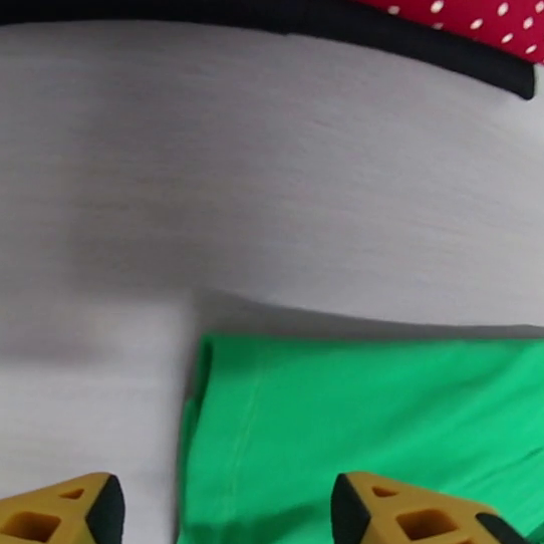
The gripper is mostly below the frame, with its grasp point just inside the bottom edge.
The black garment near (202,16): offset from the fingertips, in the hand frame? Report lengths in cm. Round it. Positive means right and up and forward. Answer: (-1, 11, 6)
